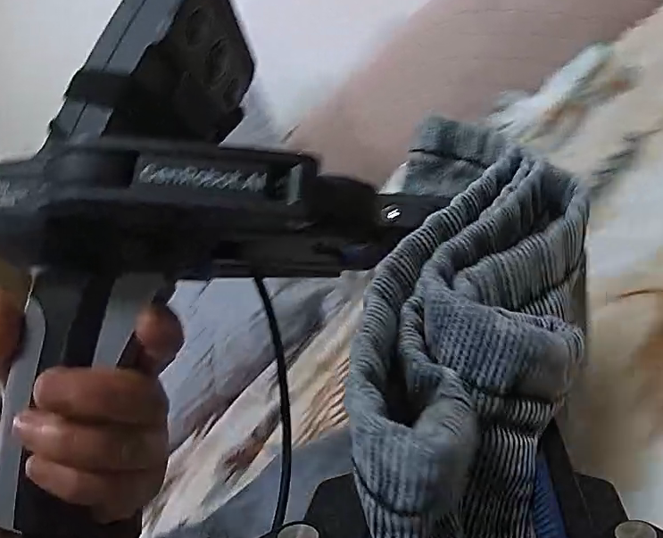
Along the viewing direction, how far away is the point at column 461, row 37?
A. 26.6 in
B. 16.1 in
A
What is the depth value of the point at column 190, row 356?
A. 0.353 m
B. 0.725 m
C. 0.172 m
B
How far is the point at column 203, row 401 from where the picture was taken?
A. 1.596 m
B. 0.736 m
B
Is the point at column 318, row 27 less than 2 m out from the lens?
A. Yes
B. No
A
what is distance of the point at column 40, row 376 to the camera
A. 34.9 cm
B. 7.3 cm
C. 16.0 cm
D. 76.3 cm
C
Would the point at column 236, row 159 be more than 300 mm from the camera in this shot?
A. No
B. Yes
A
